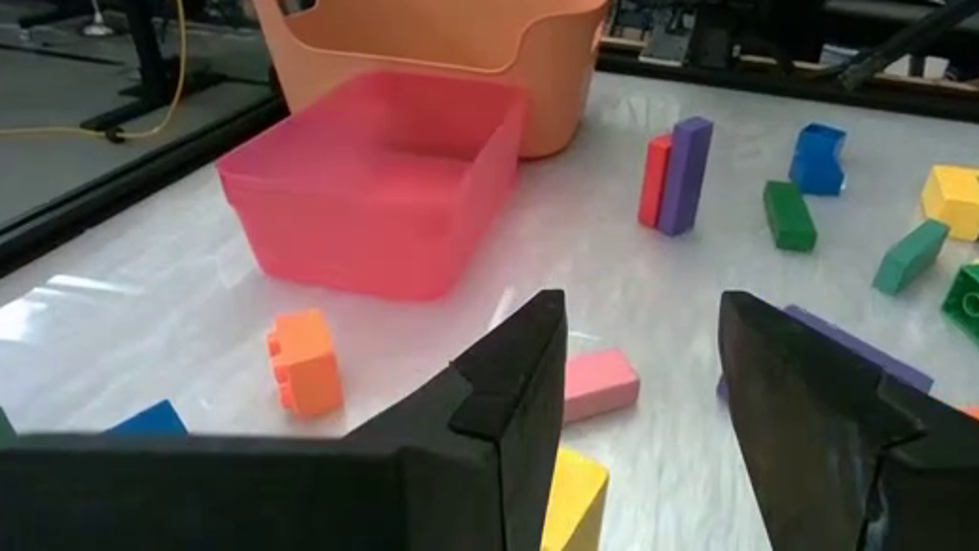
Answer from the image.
**Judging by depth from the camera, is the yellow block at (578,478) closer or farther than the orange block at (302,353)?**
closer

**The yellow block at (578,478) is fixed in place; which horizontal direction should the orange block at (302,353) be shifted to reach it?**
right

**Does the orange block at (302,353) have a width larger than 1 centimeter?**
yep

**Given the yellow block at (578,478), is the orange block at (302,353) down or up from it in the picture?**
up

